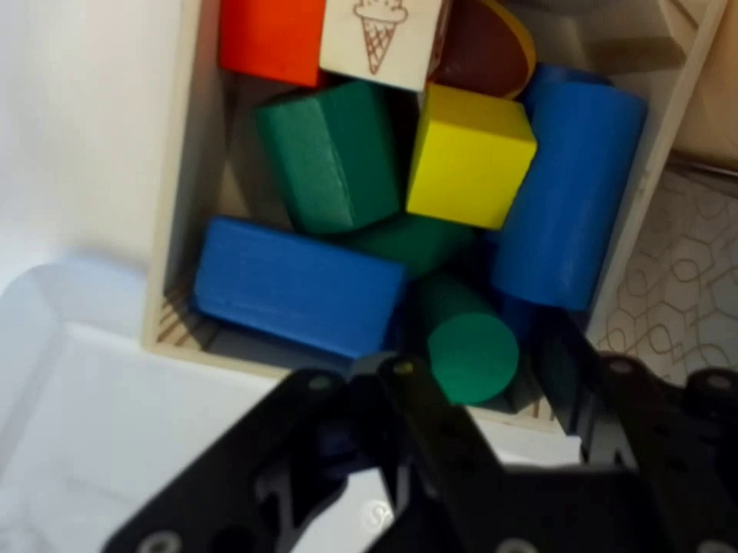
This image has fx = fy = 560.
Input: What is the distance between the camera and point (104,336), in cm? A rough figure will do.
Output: 21 cm
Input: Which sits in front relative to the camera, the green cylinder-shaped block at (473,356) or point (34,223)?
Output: The green cylinder-shaped block at (473,356)
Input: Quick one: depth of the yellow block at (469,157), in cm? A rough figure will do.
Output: 15 cm
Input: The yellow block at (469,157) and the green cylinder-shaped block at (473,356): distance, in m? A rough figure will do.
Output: 0.06 m
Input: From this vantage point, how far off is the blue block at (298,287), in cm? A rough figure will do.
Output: 16 cm
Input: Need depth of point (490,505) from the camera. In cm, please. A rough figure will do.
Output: 8 cm
